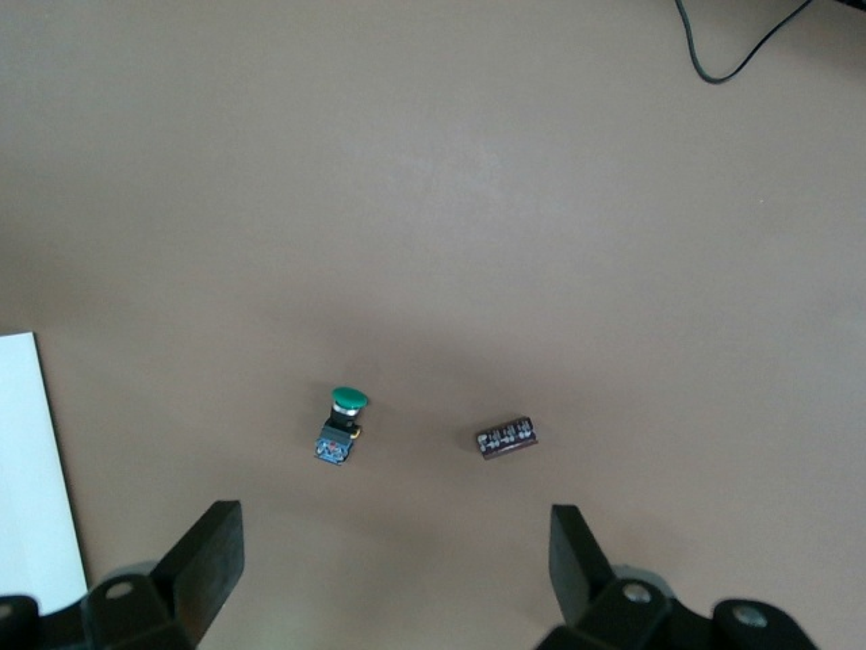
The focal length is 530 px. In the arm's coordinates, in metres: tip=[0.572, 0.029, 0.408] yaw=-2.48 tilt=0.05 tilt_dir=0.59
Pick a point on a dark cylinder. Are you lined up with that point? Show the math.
Dark cylinder: pixel (506, 438)
Going straight down, the gripper lands at: (441, 339)
Gap right in the picture ≈ 0.070 m
Gap up in the picture ≈ -0.105 m
Picture right, in the arm's axes = (cos(yaw), sin(yaw)) = (cos(-2.48), sin(-2.48)) = (-0.789, -0.614)
Picture up, in the arm's axes = (-sin(yaw), cos(yaw)) = (0.614, -0.789)
Move = gap right · picture right + gap up · picture up = 0.070 · (-0.789, -0.614) + (-0.105) · (0.614, -0.789) = (-0.120, 0.040) m
Goal = tip + move = (0.572, 0.029) + (-0.120, 0.040) = (0.452, 0.069) m
Distance to move = √((-0.120)² + 0.040²) = 0.126 m
Lined up (within 0.02 m)? 0.126 ≥ 0.02, so no
